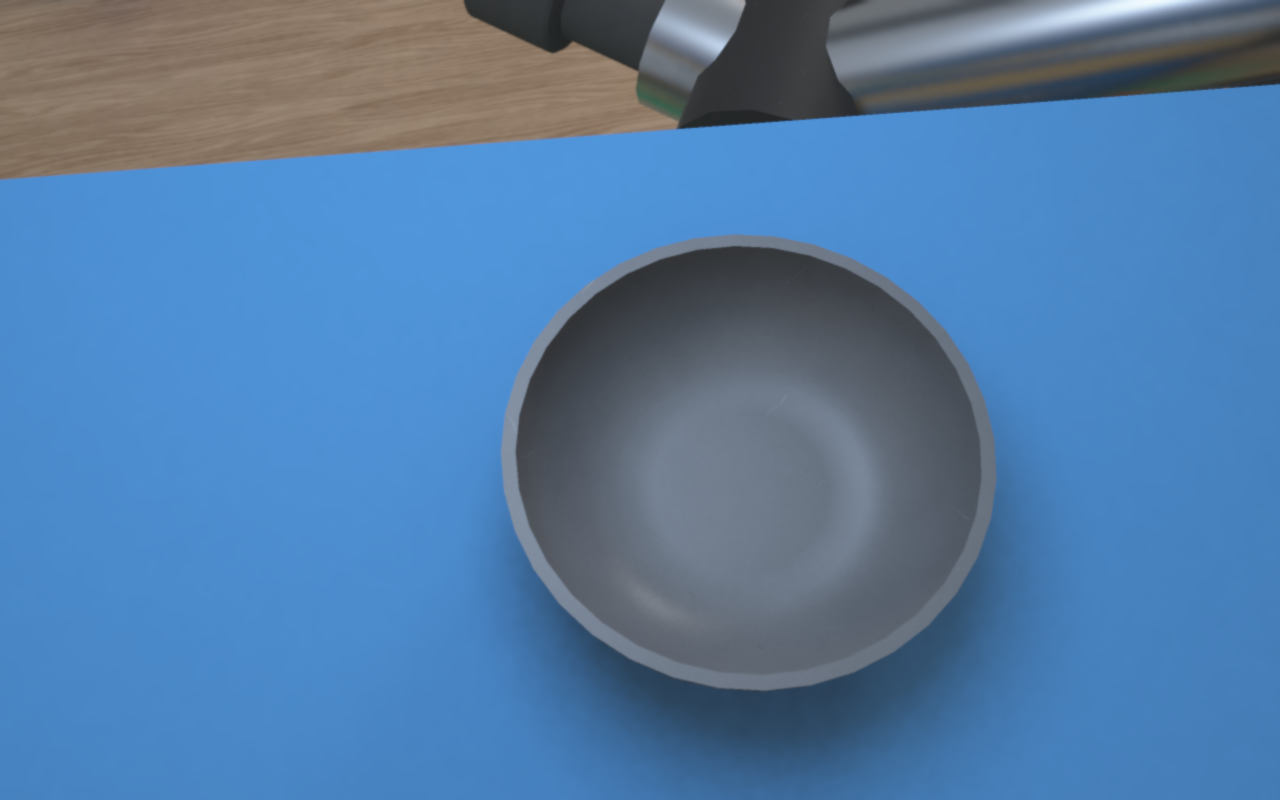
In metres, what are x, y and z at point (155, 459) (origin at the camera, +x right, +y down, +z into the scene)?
(-0.110, 0.014, 0.320)

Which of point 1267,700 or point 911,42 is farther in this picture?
point 911,42

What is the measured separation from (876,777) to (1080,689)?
48 mm

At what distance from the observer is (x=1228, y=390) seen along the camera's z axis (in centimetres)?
32.8

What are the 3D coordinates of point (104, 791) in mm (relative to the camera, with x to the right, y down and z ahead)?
(-110, 80, 288)

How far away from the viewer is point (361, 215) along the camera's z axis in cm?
34.8

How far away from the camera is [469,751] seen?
0.958 feet

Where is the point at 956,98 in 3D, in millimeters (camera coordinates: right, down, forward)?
(147, -140, 653)

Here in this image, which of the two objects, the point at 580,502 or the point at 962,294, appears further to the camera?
the point at 962,294

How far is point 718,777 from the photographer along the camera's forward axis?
29.0 centimetres

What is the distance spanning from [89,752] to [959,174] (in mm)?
241

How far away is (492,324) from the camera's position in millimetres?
335

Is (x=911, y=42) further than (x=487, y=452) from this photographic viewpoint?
Yes

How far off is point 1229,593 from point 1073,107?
0.429 ft

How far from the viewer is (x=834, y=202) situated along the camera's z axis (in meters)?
0.350

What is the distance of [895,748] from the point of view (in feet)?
0.960

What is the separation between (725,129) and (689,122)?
32.4 cm

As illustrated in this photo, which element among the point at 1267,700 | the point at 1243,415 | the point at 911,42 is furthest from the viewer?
the point at 911,42

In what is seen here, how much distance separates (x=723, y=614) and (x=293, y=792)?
9.6 centimetres

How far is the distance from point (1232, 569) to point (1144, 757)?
0.158ft

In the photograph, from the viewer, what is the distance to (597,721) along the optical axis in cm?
29.5

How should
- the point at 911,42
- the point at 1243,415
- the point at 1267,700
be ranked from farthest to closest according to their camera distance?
the point at 911,42 → the point at 1243,415 → the point at 1267,700

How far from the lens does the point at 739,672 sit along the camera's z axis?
279 millimetres
